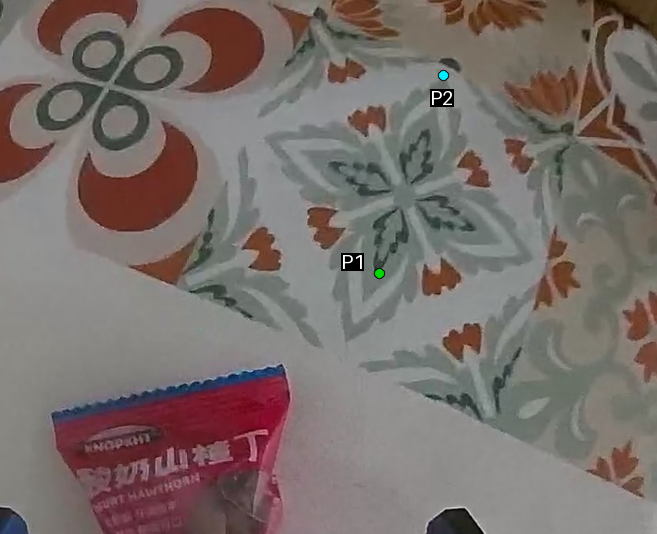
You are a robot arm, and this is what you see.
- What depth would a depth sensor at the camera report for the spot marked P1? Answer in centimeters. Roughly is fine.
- ~15 cm
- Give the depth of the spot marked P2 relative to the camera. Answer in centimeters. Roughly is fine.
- ~18 cm
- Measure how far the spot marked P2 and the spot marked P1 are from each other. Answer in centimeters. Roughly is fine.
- ~7 cm
